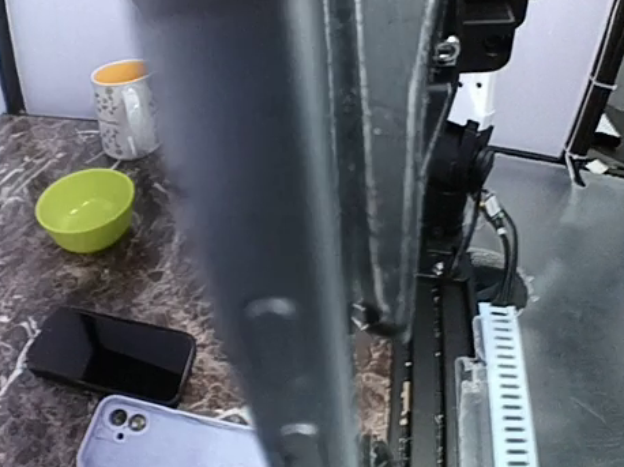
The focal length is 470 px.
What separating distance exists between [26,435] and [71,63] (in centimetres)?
65.1

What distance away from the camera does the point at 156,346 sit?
15.14 inches

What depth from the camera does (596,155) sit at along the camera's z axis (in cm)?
70.9

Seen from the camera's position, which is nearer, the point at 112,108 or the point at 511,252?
the point at 511,252

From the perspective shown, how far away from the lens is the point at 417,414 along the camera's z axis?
0.360 m

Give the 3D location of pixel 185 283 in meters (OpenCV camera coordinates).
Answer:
(-0.126, 0.051, 0.454)

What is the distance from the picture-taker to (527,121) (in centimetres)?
65.5

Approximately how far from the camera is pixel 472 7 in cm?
11.4

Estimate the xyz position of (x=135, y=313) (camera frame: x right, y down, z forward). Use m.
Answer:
(-0.168, 0.077, 0.421)

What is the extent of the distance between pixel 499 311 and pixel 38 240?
51.5 centimetres

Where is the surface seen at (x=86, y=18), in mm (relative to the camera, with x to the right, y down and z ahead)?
(-380, -354, 662)

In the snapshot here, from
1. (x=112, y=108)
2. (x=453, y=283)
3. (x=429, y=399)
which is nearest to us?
(x=429, y=399)

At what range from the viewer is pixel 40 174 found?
1.887 feet

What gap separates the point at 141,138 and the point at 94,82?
0.097m

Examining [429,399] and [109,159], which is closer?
[429,399]

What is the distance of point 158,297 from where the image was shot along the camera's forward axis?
438 millimetres

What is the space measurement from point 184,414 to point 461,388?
232mm

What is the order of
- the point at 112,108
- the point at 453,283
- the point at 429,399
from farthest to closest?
the point at 112,108 > the point at 453,283 > the point at 429,399

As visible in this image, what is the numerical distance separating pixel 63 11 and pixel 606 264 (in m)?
0.910

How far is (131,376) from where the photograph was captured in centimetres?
35.9

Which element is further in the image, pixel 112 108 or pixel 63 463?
pixel 112 108

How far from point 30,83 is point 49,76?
0.058 m

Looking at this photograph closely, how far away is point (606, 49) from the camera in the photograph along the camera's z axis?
54.0cm
